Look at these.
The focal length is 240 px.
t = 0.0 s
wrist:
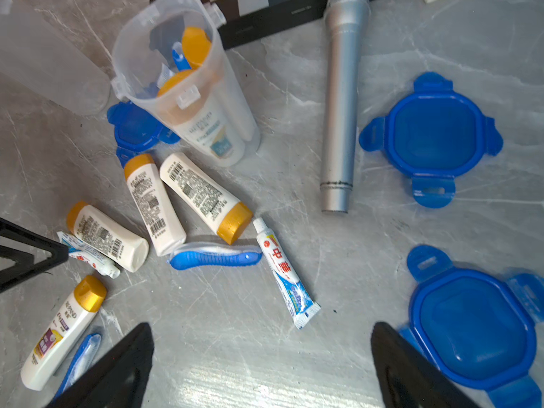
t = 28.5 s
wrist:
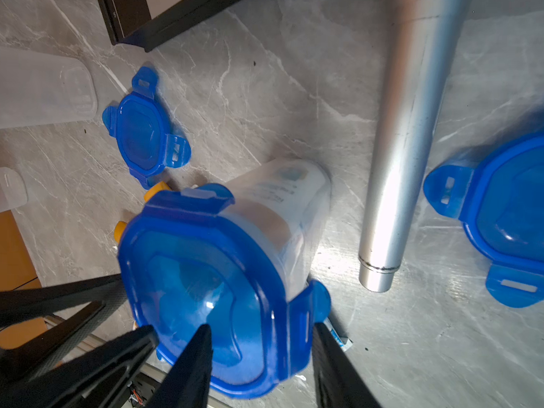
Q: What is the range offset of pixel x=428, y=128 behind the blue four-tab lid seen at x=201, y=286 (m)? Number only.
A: 0.056
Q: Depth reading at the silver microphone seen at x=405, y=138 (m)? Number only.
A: 0.151
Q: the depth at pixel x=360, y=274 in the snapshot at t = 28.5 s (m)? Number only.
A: 0.204
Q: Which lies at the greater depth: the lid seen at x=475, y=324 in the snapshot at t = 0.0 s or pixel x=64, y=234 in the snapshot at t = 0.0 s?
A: pixel x=64, y=234 in the snapshot at t = 0.0 s
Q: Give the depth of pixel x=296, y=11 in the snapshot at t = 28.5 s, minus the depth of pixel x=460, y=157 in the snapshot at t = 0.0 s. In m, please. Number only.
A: -0.046
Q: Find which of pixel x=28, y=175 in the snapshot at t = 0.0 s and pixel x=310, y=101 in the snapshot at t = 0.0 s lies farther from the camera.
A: pixel x=28, y=175 in the snapshot at t = 0.0 s
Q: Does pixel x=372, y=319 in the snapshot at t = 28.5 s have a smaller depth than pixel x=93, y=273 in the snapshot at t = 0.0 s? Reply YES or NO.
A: YES.
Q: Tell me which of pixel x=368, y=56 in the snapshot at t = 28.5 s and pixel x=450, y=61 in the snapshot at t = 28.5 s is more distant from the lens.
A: pixel x=368, y=56 in the snapshot at t = 28.5 s
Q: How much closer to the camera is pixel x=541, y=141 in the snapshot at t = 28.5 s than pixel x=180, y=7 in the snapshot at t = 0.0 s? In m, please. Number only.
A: 0.027
